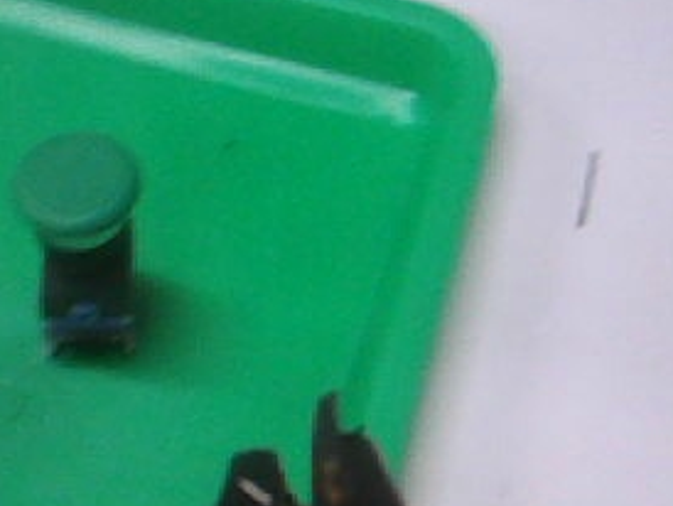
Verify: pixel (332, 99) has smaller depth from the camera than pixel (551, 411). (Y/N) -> N
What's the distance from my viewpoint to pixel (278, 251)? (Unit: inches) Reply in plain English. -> Roughly 17.2in from the viewpoint.
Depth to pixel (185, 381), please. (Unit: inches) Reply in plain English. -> Approximately 15.9in.
